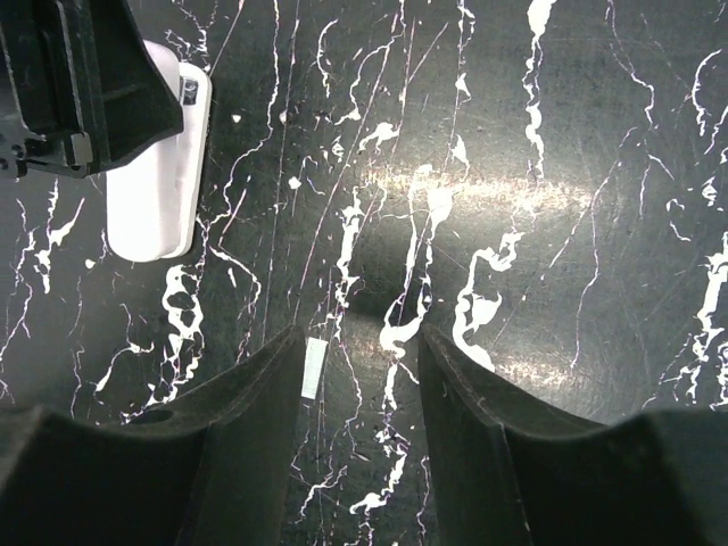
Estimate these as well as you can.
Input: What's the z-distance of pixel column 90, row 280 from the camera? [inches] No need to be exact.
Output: About 11 in.
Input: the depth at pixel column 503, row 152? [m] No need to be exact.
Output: Roughly 0.23 m from the viewpoint.
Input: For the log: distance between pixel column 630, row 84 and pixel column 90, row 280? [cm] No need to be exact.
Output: Around 32 cm.
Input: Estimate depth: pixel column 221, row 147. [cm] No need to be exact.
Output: It's 25 cm away.
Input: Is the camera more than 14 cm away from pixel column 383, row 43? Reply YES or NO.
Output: YES
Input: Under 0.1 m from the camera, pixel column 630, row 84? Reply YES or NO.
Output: NO
